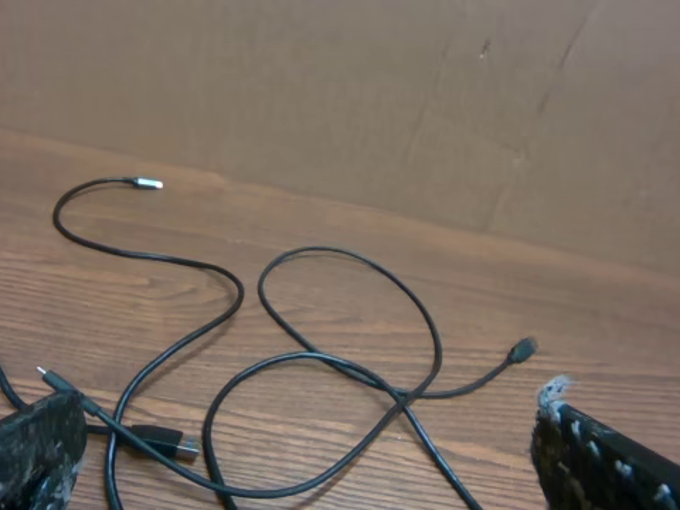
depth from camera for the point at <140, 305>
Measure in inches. ~13.7 in
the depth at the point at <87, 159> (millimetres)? ~535 mm
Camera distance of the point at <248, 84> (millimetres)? ~550 mm
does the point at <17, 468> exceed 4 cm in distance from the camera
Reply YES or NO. YES
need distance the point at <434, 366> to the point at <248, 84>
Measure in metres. ~0.389 m
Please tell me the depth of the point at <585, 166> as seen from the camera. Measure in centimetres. ~63.4 cm
